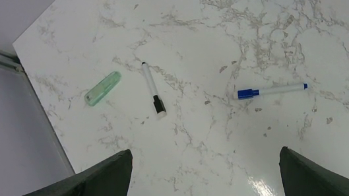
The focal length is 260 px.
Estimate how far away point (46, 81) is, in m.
0.552
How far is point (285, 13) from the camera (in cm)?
41.4
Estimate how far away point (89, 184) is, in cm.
9.6
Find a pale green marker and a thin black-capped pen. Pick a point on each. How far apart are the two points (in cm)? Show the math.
Pale green marker: at (103, 89), depth ~ 48.9 cm
Thin black-capped pen: at (152, 88), depth ~ 46.8 cm
Gap across the image ~ 9.8 cm
Depth gap = 48.9 - 46.8 = 2.1 cm
Straight-line distance = sqrt(gap across the image**2 + depth gap**2) = sqrt(9.8**2 + 2.1**2) = 10.0 cm
